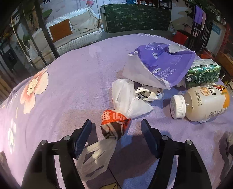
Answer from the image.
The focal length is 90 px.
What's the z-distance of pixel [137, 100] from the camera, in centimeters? 12.1 centimeters
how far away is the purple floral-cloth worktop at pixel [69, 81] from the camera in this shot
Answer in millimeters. 167 millimeters
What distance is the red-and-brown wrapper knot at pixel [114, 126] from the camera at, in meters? 0.095 meters
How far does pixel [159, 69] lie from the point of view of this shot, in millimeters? 131 millimeters
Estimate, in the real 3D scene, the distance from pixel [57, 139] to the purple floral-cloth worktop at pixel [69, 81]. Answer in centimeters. 11.8 centimeters
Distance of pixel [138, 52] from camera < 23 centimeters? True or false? true
